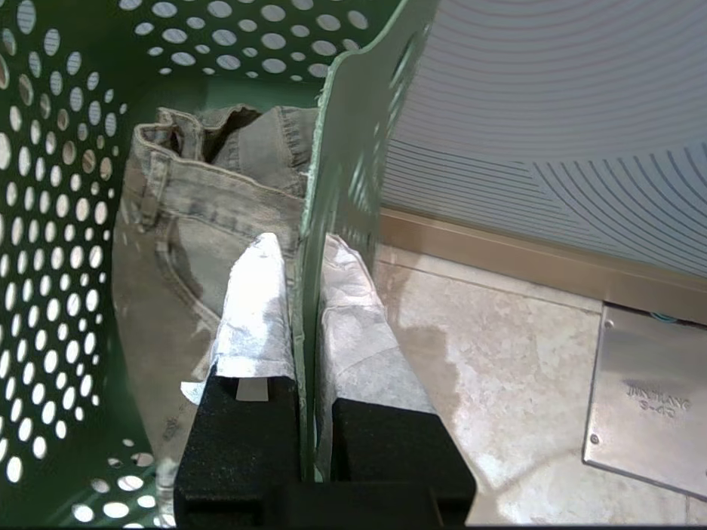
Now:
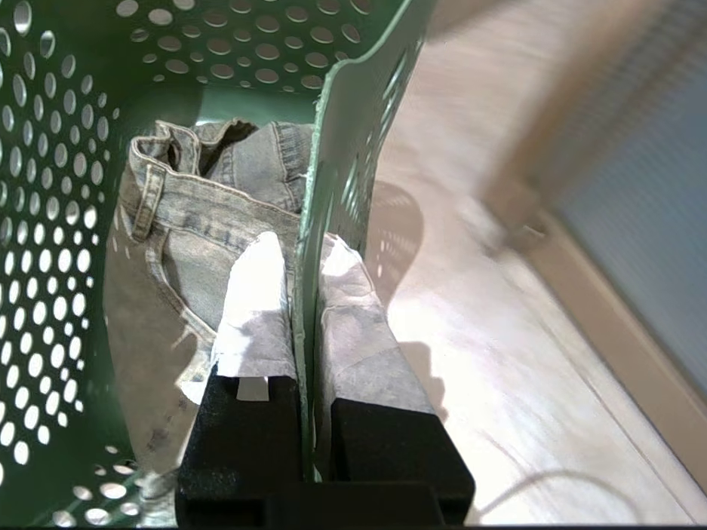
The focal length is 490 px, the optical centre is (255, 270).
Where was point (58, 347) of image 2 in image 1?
[73, 342]
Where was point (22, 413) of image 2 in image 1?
[39, 409]
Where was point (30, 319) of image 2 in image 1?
[44, 316]
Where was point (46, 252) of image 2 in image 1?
[58, 249]
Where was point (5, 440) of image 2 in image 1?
[23, 436]
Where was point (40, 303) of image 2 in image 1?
[53, 300]
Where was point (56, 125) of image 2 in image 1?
[63, 123]
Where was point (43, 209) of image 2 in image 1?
[53, 207]
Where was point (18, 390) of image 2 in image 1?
[34, 387]
